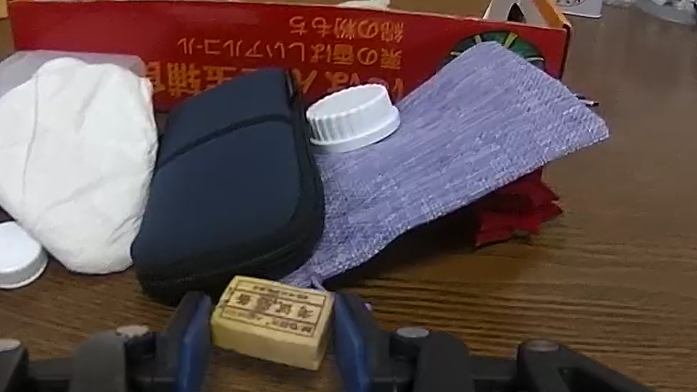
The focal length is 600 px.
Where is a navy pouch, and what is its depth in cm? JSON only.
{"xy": [232, 181], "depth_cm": 21.2}
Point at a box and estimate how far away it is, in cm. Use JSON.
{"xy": [288, 52], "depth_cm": 31.1}
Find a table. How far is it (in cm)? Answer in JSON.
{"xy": [674, 309], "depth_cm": 19.5}
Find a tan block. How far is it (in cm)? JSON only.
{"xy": [272, 321], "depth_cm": 13.9}
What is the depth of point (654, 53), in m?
0.475
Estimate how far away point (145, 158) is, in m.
0.256
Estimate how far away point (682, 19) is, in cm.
59.4
